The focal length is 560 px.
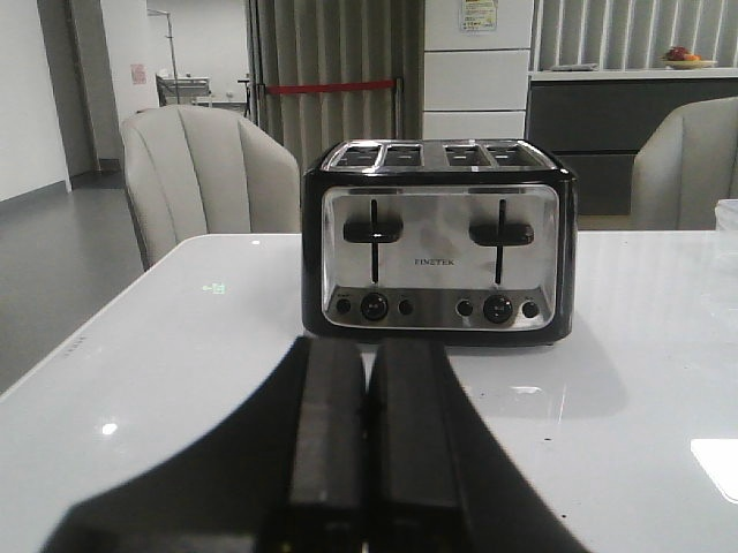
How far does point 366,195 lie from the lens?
51.3 cm

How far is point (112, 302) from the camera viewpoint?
0.688 m

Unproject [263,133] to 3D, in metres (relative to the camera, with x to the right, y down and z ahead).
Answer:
(-0.317, -0.351, 1.687)

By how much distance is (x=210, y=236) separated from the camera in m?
0.949

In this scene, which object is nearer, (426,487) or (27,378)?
(426,487)

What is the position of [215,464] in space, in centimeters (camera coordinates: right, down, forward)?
(-2.0, 2.7, 7.2)

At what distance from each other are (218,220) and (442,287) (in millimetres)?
1204

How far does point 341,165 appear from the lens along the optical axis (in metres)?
0.571

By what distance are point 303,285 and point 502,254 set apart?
19.1 centimetres

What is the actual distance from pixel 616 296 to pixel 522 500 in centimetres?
66.6

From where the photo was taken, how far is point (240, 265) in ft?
2.653

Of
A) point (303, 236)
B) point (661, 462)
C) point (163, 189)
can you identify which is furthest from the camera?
point (163, 189)

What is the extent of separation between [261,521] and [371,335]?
0.485m

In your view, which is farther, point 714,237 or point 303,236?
point 714,237

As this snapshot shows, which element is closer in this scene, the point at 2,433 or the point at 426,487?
the point at 426,487

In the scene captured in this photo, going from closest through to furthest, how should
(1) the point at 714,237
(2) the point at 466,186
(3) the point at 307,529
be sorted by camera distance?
1. (3) the point at 307,529
2. (2) the point at 466,186
3. (1) the point at 714,237

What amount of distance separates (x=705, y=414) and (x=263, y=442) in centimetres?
47.5

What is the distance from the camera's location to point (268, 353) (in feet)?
1.831

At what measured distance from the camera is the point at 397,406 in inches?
3.58

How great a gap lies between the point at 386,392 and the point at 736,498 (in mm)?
377

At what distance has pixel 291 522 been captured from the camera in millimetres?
67

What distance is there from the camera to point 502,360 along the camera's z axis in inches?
21.07

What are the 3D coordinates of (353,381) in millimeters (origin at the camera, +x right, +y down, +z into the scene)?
(-3, 24, 101)
